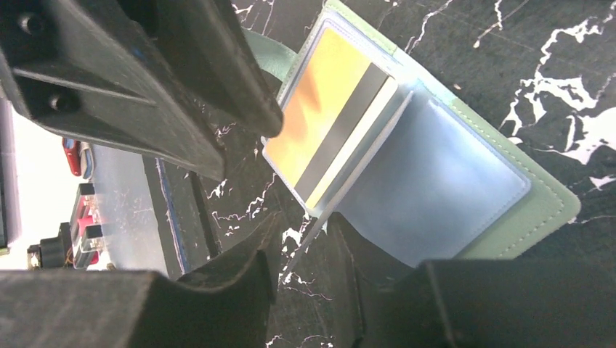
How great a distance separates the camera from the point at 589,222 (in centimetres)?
10.6

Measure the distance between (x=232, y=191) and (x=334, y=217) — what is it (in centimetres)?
16.4

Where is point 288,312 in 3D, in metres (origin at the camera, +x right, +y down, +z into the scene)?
(-0.015, 0.099, 0.229)

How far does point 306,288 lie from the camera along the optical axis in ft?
0.700

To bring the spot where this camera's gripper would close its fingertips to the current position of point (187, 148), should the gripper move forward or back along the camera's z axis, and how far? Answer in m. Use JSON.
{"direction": "back", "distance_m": 0.031}

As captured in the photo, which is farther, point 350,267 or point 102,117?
point 102,117

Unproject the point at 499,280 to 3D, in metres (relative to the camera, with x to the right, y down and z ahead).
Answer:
(0.020, 0.011, 0.033)

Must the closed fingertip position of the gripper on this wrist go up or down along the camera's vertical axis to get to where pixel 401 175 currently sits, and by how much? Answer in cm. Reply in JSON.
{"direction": "up", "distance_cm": 1.8}

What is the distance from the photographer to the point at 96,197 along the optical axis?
2.414 ft

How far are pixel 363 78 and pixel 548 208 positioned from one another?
91mm

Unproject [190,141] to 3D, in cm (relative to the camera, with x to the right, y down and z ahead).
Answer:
(-4.3, -1.3, 11.5)

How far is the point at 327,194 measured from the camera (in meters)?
0.173

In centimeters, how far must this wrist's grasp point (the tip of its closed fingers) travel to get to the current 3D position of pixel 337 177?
3.4

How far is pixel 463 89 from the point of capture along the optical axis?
13.3 centimetres

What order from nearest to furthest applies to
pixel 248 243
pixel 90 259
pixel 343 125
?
1. pixel 248 243
2. pixel 343 125
3. pixel 90 259

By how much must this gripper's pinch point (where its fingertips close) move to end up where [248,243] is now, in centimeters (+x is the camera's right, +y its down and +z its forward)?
(-1.1, 0.4, -4.7)

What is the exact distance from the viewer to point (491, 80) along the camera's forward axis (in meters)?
0.125

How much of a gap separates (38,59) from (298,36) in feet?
0.454

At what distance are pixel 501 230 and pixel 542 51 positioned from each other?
2.61 inches

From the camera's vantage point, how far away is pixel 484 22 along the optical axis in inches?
4.93

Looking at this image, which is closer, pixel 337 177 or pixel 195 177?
pixel 337 177

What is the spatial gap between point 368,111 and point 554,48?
7.2 cm

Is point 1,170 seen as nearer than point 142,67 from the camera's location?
No

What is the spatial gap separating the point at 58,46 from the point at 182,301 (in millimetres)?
123

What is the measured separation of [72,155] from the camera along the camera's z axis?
0.725 m

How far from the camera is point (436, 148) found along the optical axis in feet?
0.422

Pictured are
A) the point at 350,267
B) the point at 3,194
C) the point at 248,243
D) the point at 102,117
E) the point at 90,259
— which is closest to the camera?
the point at 350,267
